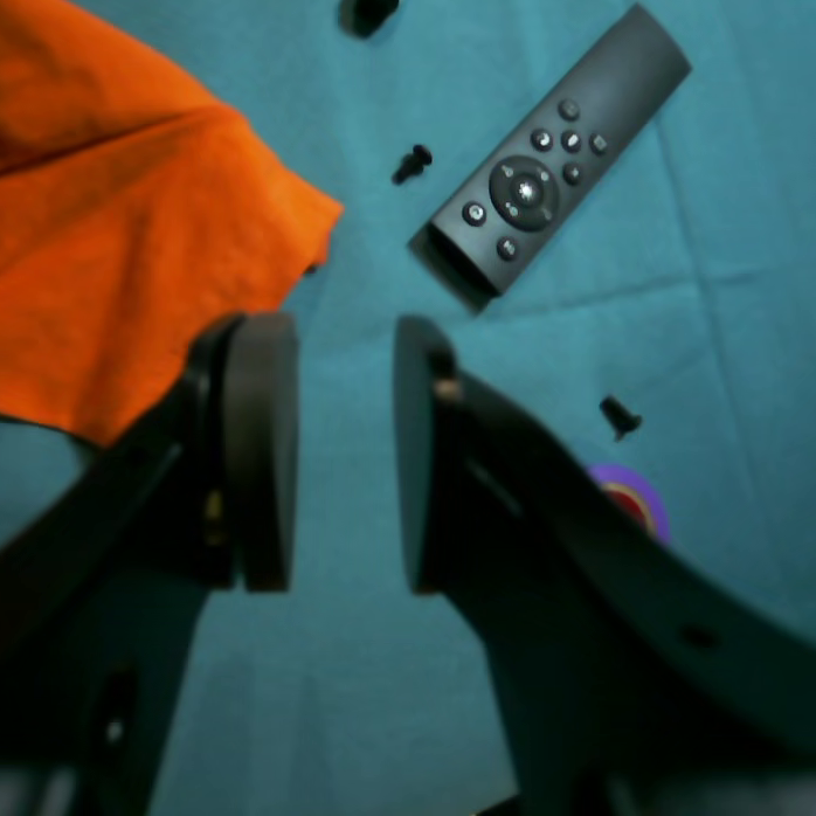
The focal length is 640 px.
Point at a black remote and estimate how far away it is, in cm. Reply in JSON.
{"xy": [521, 192], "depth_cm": 24.5}
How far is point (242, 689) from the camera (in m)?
0.201
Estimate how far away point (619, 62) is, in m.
0.273
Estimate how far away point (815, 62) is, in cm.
32.3
